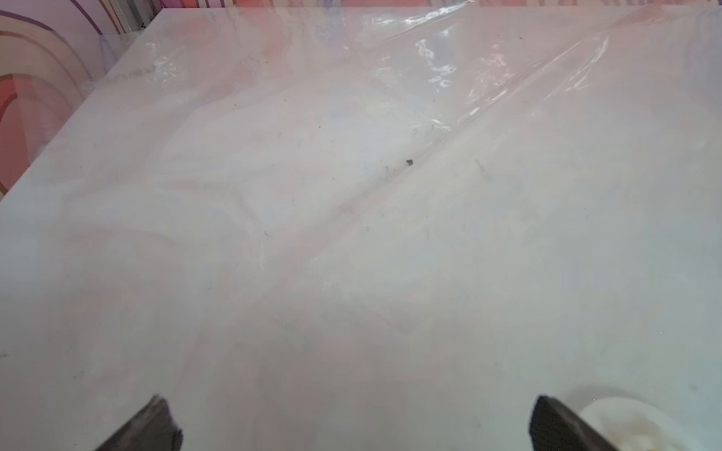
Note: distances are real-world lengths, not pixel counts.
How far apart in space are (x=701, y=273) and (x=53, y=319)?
0.325 metres

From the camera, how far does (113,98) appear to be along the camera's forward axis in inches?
11.43

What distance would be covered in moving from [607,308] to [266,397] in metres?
0.162

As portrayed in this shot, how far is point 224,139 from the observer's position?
25.9cm

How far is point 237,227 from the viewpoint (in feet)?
0.702

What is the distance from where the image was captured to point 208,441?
0.152 m

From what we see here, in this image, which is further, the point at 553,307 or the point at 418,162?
the point at 418,162

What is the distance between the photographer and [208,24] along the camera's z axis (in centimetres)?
35.6

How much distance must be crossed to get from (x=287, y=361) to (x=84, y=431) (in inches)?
3.44

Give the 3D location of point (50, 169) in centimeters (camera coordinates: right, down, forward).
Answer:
(-21.4, -3.7, 24.6)

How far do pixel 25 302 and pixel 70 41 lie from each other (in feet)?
0.881

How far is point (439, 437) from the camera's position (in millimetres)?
151

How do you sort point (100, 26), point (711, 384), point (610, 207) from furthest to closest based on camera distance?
point (100, 26), point (610, 207), point (711, 384)

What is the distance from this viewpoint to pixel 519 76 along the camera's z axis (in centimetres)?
29.1

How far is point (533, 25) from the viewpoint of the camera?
0.336m

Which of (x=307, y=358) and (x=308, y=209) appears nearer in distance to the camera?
(x=307, y=358)

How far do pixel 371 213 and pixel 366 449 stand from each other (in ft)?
0.368

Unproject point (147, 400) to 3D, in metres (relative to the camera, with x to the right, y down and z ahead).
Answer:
(-0.093, 0.071, 0.161)

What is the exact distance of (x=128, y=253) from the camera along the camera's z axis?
205 mm

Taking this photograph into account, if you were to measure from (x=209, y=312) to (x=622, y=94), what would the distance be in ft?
1.015

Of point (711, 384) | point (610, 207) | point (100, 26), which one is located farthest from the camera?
point (100, 26)

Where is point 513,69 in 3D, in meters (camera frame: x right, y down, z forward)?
(0.122, -0.118, 0.296)

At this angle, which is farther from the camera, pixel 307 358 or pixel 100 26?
pixel 100 26
